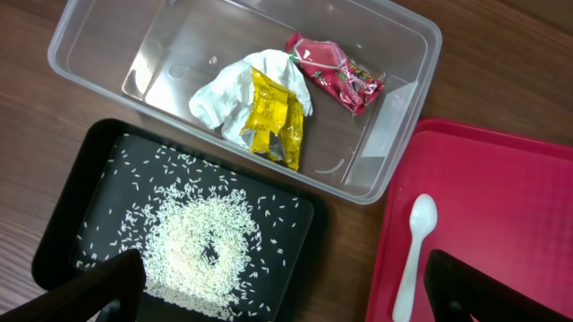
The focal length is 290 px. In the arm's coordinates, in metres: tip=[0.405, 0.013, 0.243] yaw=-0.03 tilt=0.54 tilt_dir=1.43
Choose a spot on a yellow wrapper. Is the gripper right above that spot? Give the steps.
Yellow wrapper: at (272, 121)
Going straight down, the gripper lands at: (272, 206)
Gap right in the picture ~ -0.001 m
Gap up in the picture ~ 0.092 m
Picture right, in the arm's axes = (cos(yaw), sin(yaw)) = (cos(-0.03), sin(-0.03)) = (1.000, -0.030)
Picture up, in the arm's axes = (-sin(yaw), cos(yaw)) = (0.030, 1.000)
Move = gap right * picture right + gap up * picture up = -0.001 * (1.000, -0.030) + 0.092 * (0.030, 1.000) = (0.002, 0.092) m
New position = tip + move = (0.405, 0.013) + (0.002, 0.092) = (0.407, 0.105) m
Distance to move = sqrt(0.002**2 + 0.092**2) = 0.092 m
Lined up (within 0.02 m)? 0.092 >= 0.02, so no
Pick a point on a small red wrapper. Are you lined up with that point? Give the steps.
Small red wrapper: at (336, 66)
Going straight down, the gripper lands at: (272, 206)
Gap right in the picture ~ 0.070 m
Gap up in the picture ~ 0.159 m
Picture right, in the arm's axes = (cos(yaw), sin(yaw)) = (cos(-0.03), sin(-0.03)) = (1.000, -0.030)
Picture up, in the arm's axes = (-sin(yaw), cos(yaw)) = (0.030, 1.000)
Move = gap right * picture right + gap up * picture up = 0.070 * (1.000, -0.030) + 0.159 * (0.030, 1.000) = (0.075, 0.157) m
New position = tip + move = (0.405, 0.013) + (0.075, 0.157) = (0.480, 0.170) m
Distance to move = sqrt(0.075**2 + 0.157**2) = 0.174 m
Lined up (within 0.02 m)? 0.174 >= 0.02, so no
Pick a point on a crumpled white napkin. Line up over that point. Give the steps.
Crumpled white napkin: at (227, 94)
Going straight down, the gripper lands at: (272, 206)
Gap right in the picture ~ -0.051 m
Gap up in the picture ~ 0.124 m
Picture right, in the arm's axes = (cos(yaw), sin(yaw)) = (cos(-0.03), sin(-0.03)) = (1.000, -0.030)
Picture up, in the arm's axes = (-sin(yaw), cos(yaw)) = (0.030, 1.000)
Move = gap right * picture right + gap up * picture up = -0.051 * (1.000, -0.030) + 0.124 * (0.030, 1.000) = (-0.047, 0.126) m
New position = tip + move = (0.405, 0.013) + (-0.047, 0.126) = (0.358, 0.139) m
Distance to move = sqrt((-0.047)**2 + 0.126**2) = 0.134 m
Already lined up (within 0.02 m)? 0.134 >= 0.02, so no
